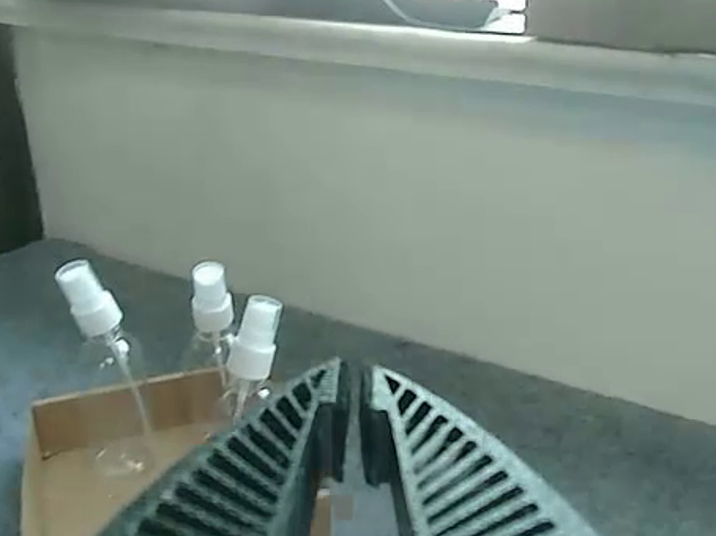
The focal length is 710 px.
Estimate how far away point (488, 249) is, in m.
0.546
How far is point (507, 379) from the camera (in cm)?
55.8
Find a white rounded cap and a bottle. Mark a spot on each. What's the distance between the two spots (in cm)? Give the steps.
White rounded cap: at (96, 314), depth ≈ 40.3 cm
Bottle: at (119, 432), depth ≈ 45.1 cm
Difference across the image ≈ 8.0 cm
Depth difference = 45.1 - 40.3 = 4.8 cm
Total distance = √(difference across the image² + depth difference²) = √(8.0² + 4.8²) = 9.3 cm
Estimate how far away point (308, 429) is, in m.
0.110
